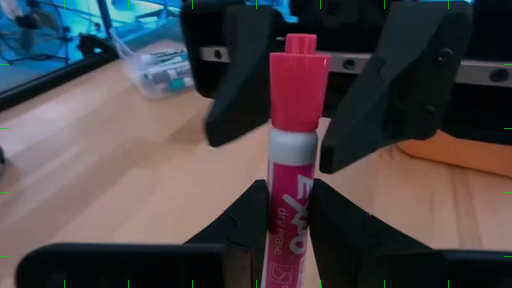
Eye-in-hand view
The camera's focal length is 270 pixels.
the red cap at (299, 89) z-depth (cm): 8.1
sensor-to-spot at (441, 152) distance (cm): 37.6
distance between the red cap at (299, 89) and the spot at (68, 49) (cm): 288.0
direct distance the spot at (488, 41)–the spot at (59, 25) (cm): 283.3
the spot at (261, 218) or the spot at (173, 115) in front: spot at (261, 218)
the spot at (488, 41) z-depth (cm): 11.5
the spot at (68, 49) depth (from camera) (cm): 232.3
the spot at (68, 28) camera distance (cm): 227.6
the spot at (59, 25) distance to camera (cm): 219.4
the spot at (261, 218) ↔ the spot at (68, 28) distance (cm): 288.5
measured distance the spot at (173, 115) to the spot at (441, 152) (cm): 39.6
